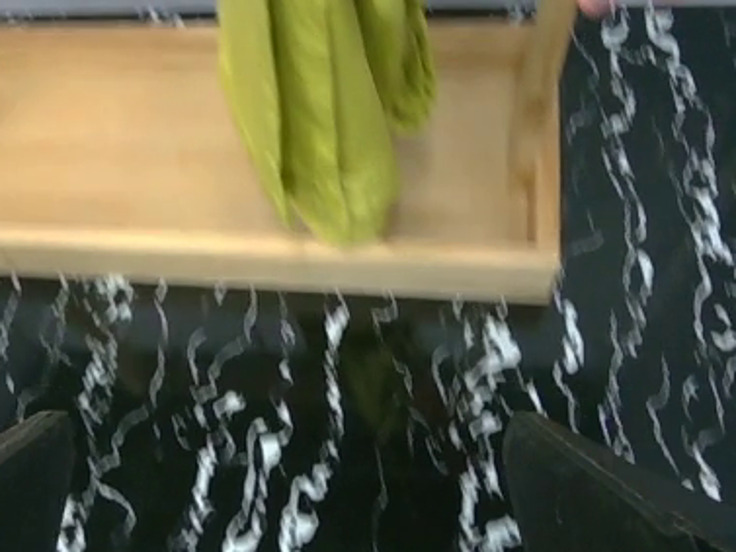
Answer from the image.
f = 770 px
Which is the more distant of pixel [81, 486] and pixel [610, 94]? The more distant is pixel [610, 94].
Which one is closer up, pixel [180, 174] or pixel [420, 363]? Pixel [420, 363], I think.
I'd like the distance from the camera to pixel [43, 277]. About 63.4 centimetres.
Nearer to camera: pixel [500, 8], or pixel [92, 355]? Pixel [92, 355] is nearer.
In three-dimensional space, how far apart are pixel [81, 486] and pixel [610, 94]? I'd say 54.8 centimetres.
